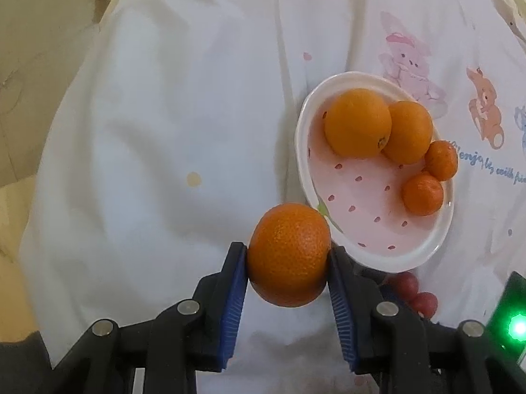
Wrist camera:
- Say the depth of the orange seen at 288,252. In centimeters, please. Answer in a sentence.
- The range from the camera to the orange seen at 288,252 is 10.5 centimeters.
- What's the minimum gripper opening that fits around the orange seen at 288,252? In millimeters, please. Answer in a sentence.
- The orange seen at 288,252 is approximately 31 millimeters in width.
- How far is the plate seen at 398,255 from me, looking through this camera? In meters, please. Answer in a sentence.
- The plate seen at 398,255 sits 0.249 meters from the camera.
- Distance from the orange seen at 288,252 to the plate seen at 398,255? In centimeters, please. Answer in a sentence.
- As the crow flies, the plate seen at 398,255 to the orange seen at 288,252 is 18.2 centimeters.
